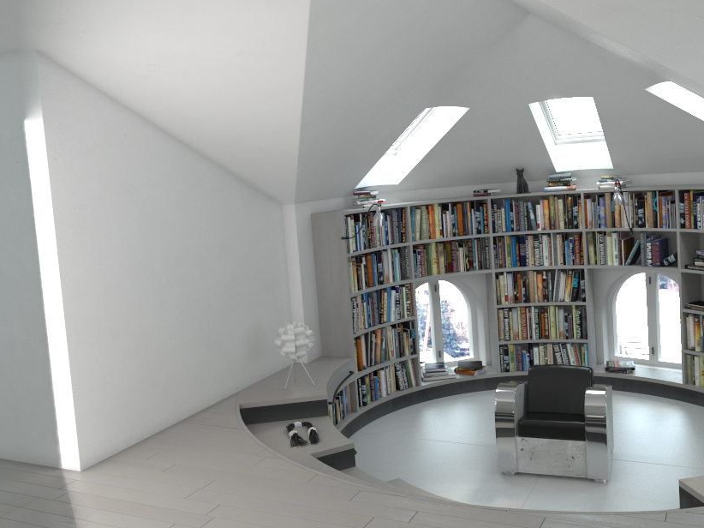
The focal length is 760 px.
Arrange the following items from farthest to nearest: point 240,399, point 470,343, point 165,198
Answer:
point 470,343
point 240,399
point 165,198

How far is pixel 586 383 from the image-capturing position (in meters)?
6.13

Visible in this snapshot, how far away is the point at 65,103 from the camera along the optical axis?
4.68 metres

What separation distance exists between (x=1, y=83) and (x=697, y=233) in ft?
20.1

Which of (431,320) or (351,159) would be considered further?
(431,320)

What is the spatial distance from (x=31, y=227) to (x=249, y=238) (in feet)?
6.83

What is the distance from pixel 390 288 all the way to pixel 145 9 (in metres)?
4.24

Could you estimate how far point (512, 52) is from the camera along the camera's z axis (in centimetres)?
629

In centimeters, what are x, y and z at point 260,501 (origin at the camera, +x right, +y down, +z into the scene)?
(-50, 129, 419)

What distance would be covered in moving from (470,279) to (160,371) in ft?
13.0

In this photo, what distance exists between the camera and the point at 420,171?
7717 mm

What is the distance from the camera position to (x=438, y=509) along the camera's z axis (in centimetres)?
393

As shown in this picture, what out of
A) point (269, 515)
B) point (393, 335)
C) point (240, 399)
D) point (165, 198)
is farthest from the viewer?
point (393, 335)

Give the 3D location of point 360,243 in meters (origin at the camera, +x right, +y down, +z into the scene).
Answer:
(0.08, -0.20, 7.27)

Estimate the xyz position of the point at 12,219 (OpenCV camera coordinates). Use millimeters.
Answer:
(-2146, -279, 4775)

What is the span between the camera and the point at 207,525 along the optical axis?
13.0 feet

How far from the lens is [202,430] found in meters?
5.41

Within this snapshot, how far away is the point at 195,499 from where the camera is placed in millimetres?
4277

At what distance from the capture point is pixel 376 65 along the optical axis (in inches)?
196

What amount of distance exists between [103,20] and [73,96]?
83cm

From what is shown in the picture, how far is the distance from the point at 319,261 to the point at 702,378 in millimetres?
3736

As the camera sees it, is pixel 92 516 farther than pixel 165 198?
No
